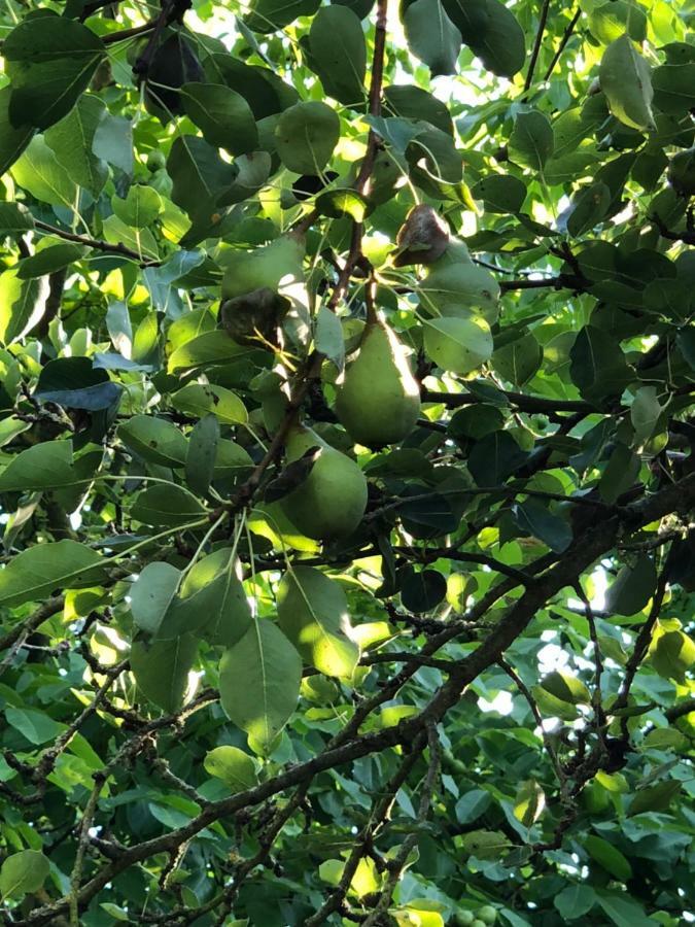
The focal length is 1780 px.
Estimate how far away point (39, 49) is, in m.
1.154
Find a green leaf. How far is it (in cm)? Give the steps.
Pixel: (261, 683)
Opposite edges: (258, 749), (265, 619)
Apparent size = sqrt((265 - 258)**2 + (749 - 619)**2) = 130 px
Physical size ~ 8.5 cm
Depth = focal length * physical size / apparent size = 1780 * 8.5 / 130 = 116.4 cm
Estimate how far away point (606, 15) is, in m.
1.678
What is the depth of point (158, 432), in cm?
126.2
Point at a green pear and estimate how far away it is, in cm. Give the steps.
Pixel: (379, 390)
Opposite edges: (377, 446), (380, 321)
Apparent size = sqrt((380 - 377)**2 + (446 - 321)**2) = 125 px
Physical size ~ 8.0 cm
Depth = focal length * physical size / apparent size = 1780 * 8.0 / 125 = 113.9 cm
